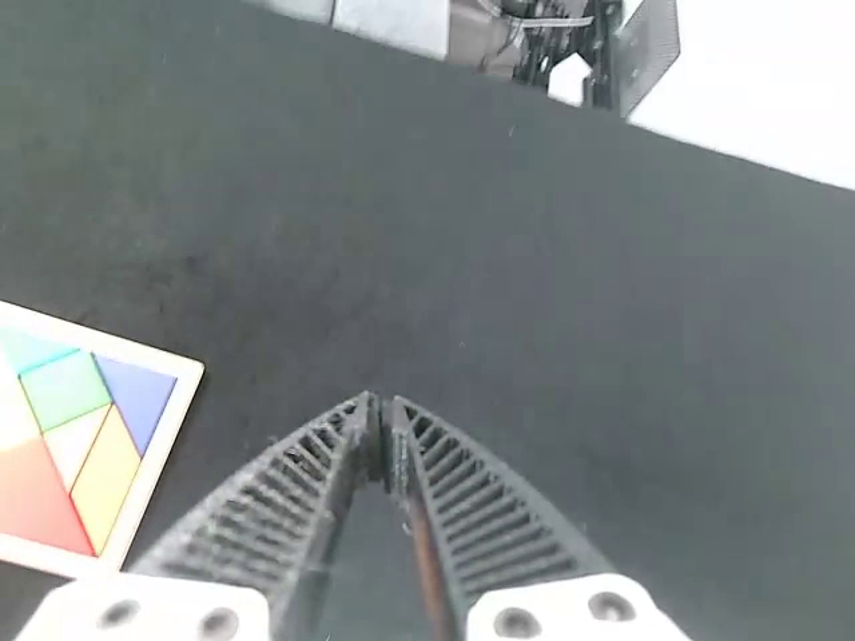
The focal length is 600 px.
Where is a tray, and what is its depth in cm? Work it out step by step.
Location: (162, 448)
Endpoints: (31, 566), (103, 333)
Apparent span = sqrt((103 - 31)^2 + (566 - 333)^2) = 244 px
Real span: about 12.3 cm
Depth = focal length * real span / apparent span = 600 * 12.3 / 244 = 30.2 cm
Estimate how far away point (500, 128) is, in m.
0.479
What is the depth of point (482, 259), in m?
0.427
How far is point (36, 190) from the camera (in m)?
0.381
